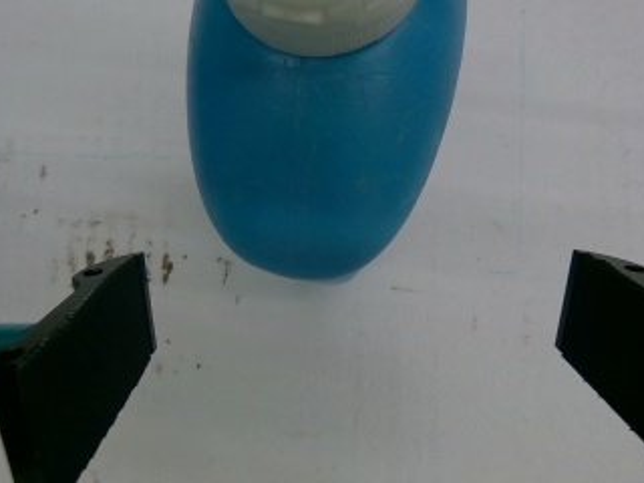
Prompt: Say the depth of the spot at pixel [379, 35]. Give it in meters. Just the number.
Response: 0.065

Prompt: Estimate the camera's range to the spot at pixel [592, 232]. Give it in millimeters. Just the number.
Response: 235

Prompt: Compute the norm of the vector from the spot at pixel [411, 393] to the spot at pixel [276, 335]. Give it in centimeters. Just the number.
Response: 7.7

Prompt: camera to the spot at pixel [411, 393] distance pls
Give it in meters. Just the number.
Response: 0.229

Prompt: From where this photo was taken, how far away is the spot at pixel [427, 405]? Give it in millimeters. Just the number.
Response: 228

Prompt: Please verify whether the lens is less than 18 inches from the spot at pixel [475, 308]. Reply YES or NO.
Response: YES

